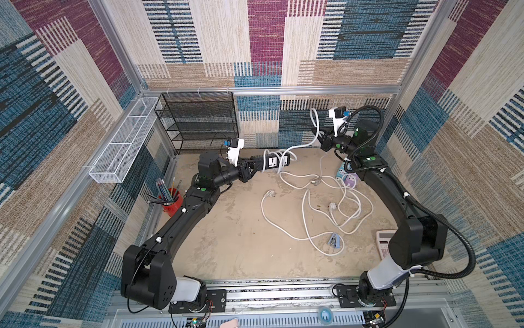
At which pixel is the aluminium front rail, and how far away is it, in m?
(265, 303), 0.752 m
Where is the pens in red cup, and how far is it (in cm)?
(166, 198), 91.9 cm
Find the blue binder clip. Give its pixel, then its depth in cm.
(335, 240), 86.5 cm
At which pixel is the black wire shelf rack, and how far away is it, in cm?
(186, 116), 108.3 cm
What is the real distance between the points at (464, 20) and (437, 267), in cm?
88.3
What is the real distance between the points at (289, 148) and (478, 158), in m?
0.58
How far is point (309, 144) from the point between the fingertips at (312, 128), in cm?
9.3
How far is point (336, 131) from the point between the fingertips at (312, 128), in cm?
11.1
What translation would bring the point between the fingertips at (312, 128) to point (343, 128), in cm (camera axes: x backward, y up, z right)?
9.7, -1.9, 8.0
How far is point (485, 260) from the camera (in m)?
0.63
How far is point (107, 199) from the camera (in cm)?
74.9
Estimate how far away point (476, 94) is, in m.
0.64
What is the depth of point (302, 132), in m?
1.19
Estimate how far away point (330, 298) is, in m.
0.77
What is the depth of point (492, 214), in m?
0.60
